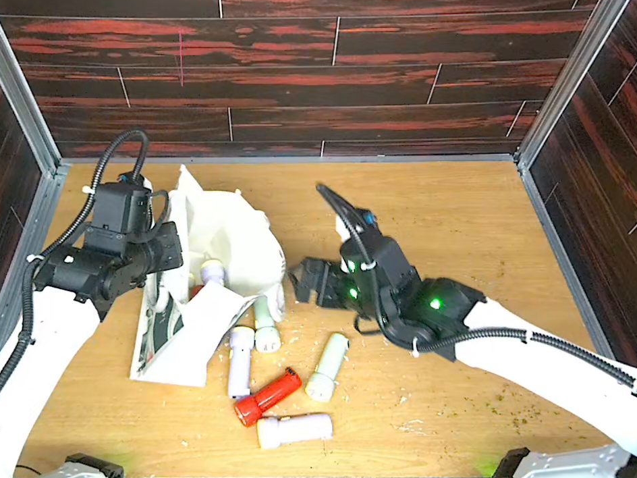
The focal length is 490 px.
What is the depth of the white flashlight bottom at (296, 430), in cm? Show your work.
Physical size ≈ 12.3 cm
Opposite edges: (259, 433), (334, 426)
Apparent size = sqrt((334 - 259)^2 + (433 - 426)^2) = 75 px
Distance from the camera = focal length * physical size / apparent size = 490 * 12.3 / 75 = 80.4 cm
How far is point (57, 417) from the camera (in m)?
0.844
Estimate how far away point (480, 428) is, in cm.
84.0
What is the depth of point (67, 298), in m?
0.500
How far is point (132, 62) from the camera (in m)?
1.026
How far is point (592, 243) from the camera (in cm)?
101.1
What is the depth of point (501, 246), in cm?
106.2
